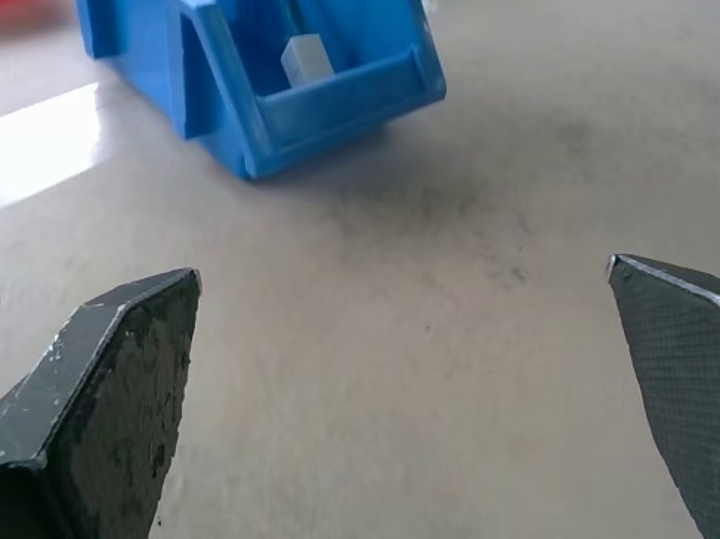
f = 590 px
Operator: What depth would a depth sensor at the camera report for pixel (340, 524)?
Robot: 15.5 cm
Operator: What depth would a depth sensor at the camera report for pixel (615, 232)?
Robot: 26.2 cm
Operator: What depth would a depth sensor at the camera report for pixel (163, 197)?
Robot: 23.8 cm
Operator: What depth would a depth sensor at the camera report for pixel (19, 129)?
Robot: 25.2 cm
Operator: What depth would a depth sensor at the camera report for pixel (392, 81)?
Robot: 25.4 cm
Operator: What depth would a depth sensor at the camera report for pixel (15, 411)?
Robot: 6.0 cm
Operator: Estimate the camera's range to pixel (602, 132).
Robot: 32.2 cm
